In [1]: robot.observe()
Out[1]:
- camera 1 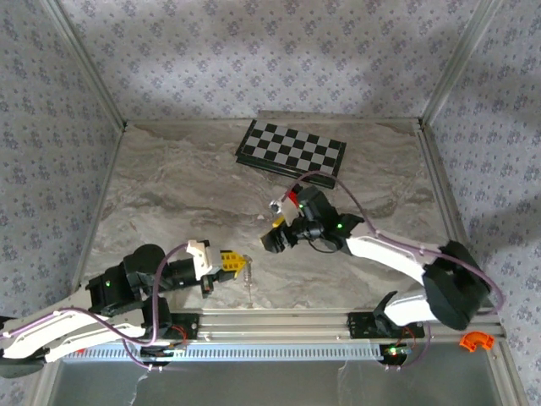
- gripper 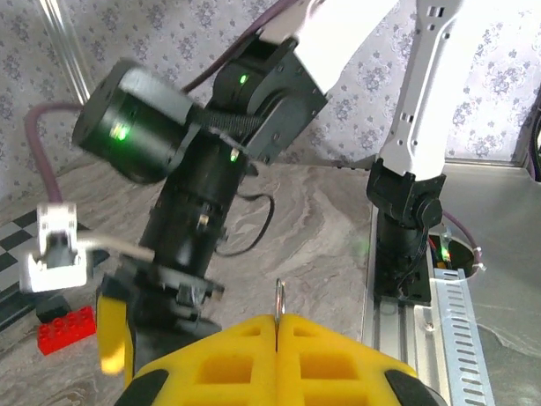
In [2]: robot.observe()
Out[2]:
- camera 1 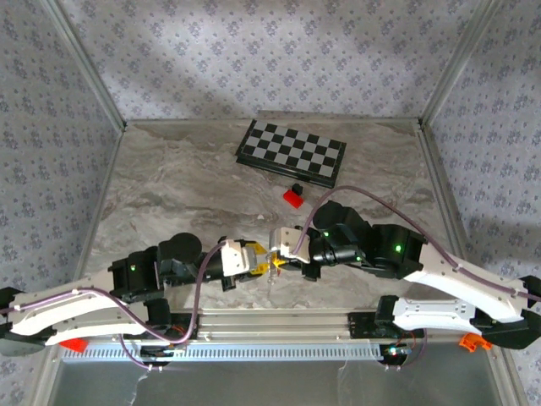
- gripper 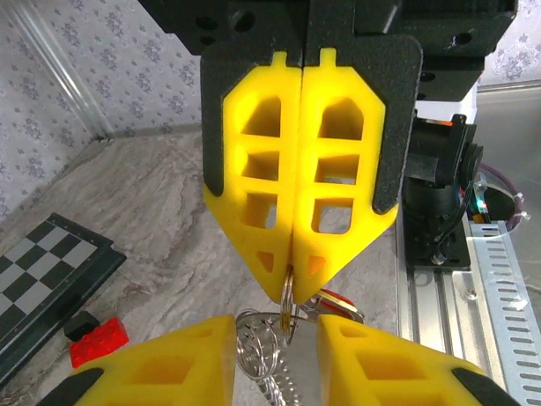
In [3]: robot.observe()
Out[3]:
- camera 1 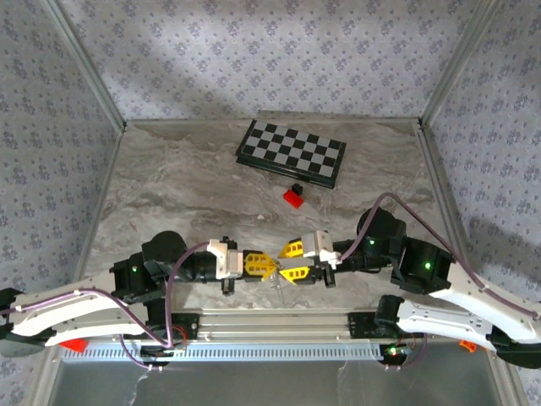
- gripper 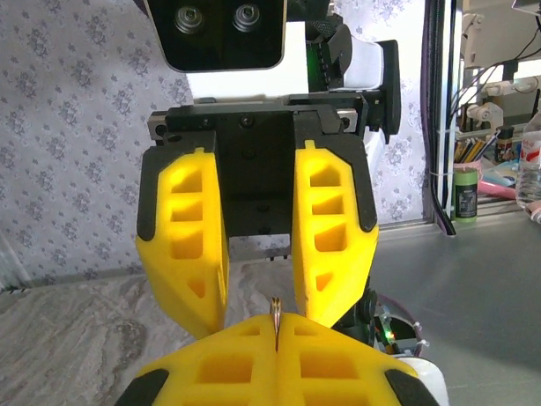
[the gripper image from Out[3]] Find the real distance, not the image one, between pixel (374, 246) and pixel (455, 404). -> around 16.4 inches
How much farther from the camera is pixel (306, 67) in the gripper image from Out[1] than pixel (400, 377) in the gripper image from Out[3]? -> 7.5 inches
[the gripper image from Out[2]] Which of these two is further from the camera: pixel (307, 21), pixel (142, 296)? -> pixel (142, 296)
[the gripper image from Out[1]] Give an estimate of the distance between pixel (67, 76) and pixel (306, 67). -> around 31.9 inches
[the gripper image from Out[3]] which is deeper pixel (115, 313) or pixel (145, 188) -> pixel (115, 313)
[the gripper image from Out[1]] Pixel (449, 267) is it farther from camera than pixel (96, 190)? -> no
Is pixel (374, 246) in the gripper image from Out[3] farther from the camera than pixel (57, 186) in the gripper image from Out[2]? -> no
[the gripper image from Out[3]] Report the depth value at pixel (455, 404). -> around 15.9 inches
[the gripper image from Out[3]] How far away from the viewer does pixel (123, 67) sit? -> around 25.5 inches
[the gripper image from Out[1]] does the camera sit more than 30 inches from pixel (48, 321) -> no
